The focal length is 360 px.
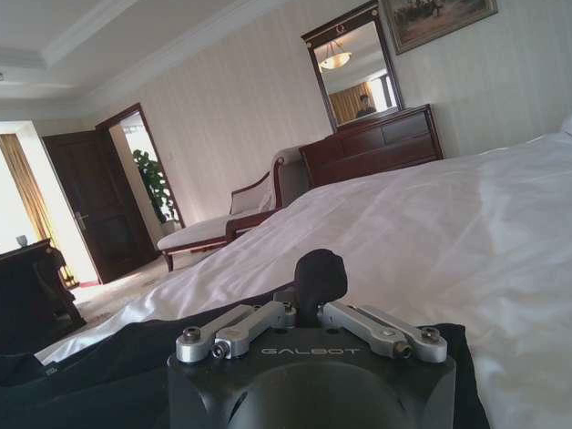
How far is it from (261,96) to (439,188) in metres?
3.244

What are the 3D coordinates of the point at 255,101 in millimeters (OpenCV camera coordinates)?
(-333, -1233, 3883)

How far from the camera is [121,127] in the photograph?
500.9cm

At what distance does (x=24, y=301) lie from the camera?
2.946 metres

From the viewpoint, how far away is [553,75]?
9.164 feet

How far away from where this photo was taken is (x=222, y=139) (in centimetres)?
417.7

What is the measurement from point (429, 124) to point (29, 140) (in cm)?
461.2

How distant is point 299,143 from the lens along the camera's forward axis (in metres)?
3.800

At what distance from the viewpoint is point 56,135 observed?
4.475 metres

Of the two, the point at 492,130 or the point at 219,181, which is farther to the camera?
the point at 219,181

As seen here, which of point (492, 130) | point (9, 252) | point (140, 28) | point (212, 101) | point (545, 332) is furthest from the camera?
point (212, 101)

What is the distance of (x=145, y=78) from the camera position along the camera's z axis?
173.84 inches

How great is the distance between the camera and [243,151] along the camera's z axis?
410.9cm

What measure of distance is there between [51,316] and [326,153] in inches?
112.94

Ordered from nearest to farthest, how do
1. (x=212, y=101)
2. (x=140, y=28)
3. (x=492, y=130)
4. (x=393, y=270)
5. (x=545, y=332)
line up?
(x=545, y=332) → (x=393, y=270) → (x=492, y=130) → (x=140, y=28) → (x=212, y=101)

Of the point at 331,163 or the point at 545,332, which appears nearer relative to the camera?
the point at 545,332

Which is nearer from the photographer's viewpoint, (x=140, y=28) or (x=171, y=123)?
(x=140, y=28)

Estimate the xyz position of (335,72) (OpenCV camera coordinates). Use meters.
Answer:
(0.477, -1.365, 3.420)

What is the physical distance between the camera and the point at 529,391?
0.252m

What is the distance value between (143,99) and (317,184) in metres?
2.695

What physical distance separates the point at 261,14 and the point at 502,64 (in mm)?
2275

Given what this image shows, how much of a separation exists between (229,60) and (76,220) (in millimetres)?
2749

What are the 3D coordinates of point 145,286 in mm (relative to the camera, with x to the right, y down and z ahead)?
(-1496, 767, 3751)
